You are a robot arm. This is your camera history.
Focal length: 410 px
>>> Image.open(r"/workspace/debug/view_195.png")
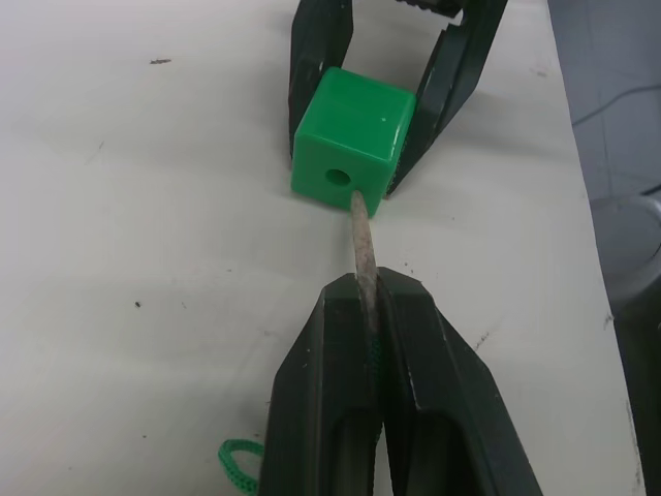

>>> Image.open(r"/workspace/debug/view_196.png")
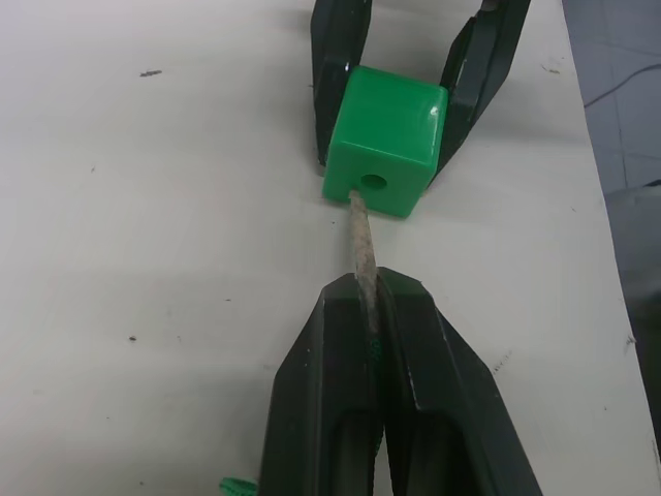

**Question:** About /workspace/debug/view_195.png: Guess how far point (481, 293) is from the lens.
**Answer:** 0.124 m.

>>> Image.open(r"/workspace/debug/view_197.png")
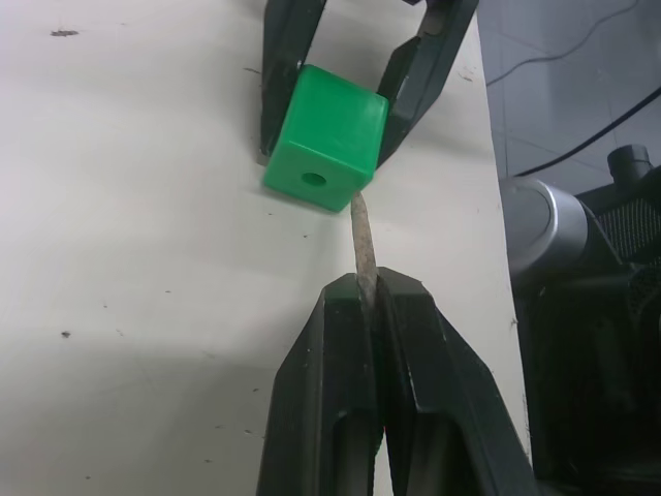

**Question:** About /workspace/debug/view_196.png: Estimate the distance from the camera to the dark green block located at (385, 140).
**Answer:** 0.111 m.

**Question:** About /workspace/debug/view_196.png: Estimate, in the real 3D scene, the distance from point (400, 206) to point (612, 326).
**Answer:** 0.072 m.

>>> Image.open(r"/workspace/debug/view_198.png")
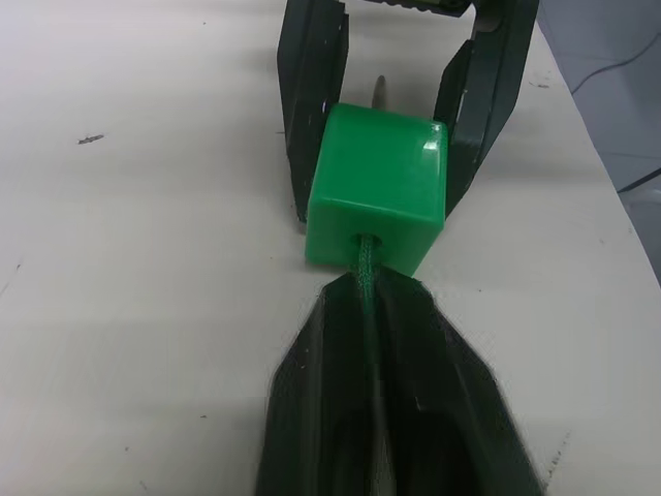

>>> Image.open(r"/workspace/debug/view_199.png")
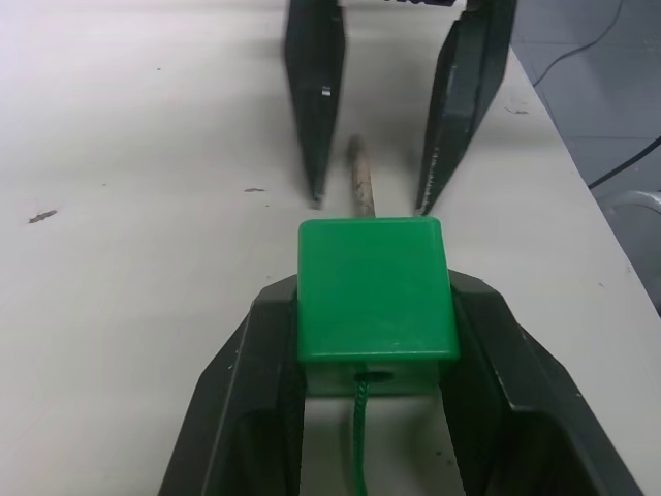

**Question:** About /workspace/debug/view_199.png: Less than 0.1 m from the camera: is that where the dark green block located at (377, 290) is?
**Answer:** Yep.

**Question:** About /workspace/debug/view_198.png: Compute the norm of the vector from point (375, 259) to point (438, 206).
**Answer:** 0.020 m.

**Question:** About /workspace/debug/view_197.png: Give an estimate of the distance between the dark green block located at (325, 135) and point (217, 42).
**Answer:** 0.070 m.

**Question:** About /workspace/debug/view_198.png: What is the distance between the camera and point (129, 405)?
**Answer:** 0.091 m.

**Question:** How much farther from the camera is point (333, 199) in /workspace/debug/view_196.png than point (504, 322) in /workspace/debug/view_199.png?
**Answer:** 0.060 m.

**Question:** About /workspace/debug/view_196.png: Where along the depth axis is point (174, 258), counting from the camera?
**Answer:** 0.117 m.

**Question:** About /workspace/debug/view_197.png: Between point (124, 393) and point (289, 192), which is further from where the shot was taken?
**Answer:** Point (289, 192).

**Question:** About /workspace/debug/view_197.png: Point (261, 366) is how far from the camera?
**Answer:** 0.112 m.

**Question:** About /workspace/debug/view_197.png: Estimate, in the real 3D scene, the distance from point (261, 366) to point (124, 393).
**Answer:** 0.035 m.

